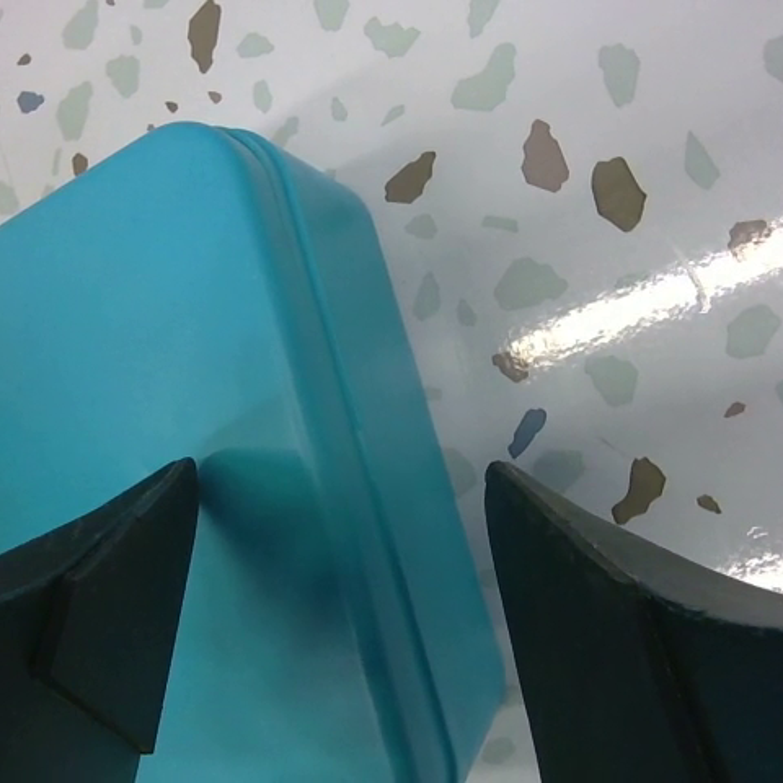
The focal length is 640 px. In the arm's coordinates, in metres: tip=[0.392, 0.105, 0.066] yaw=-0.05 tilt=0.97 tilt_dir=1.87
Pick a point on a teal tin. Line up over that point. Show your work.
Teal tin: at (193, 302)
Where the gripper would land: (343, 478)
Offset right in the picture: about -0.028 m
Offset up in the picture: about 0.041 m
Picture right, in the arm's axes = (cos(yaw), sin(yaw)) = (cos(-0.05), sin(-0.05)) = (0.999, -0.050)
Picture up, in the arm's axes = (-sin(yaw), cos(yaw)) = (0.050, 0.999)
Move = offset right * picture right + offset up * picture up = -0.028 * (0.999, -0.050) + 0.041 * (0.050, 0.999) = (-0.026, 0.042) m
Goal = tip + move = (0.392, 0.105) + (-0.026, 0.042) = (0.366, 0.147) m
Length of the move = sqrt((-0.026)^2 + 0.042^2) = 0.049 m
Lined up before moving (within 0.02 m)? 0.049 >= 0.02, so no
